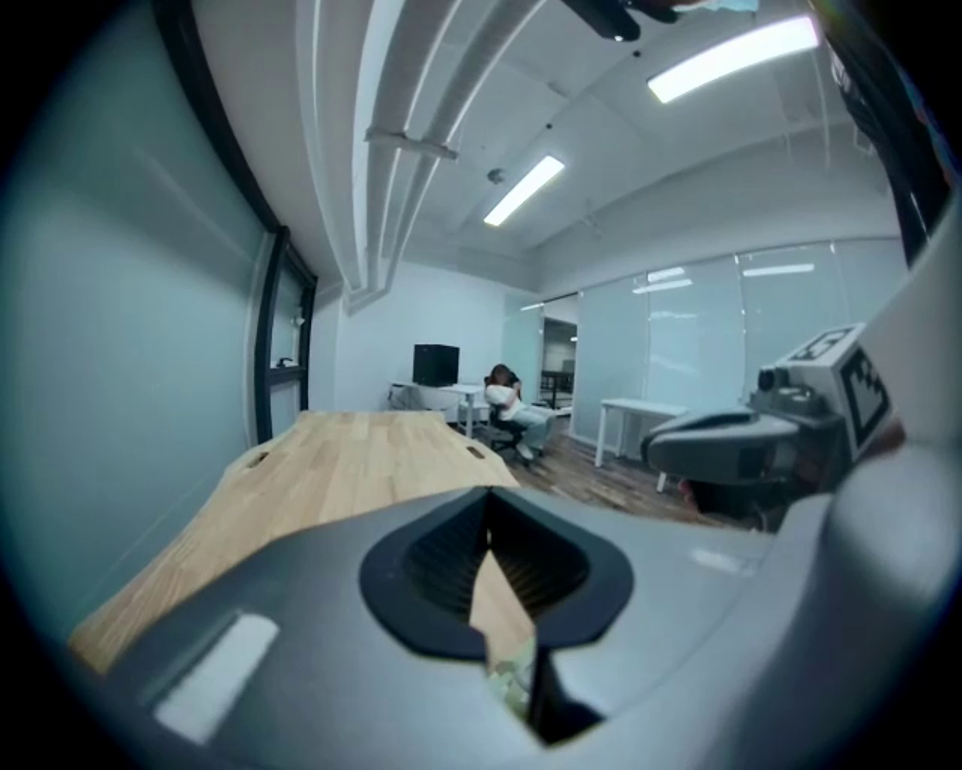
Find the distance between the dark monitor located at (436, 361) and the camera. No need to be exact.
105 inches.
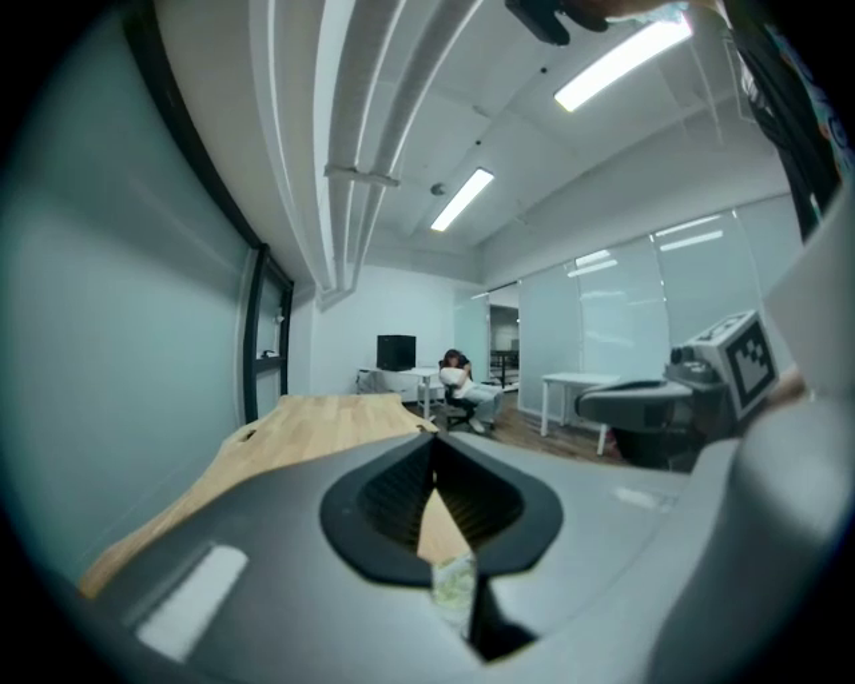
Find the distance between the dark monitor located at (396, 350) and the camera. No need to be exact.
108 inches.
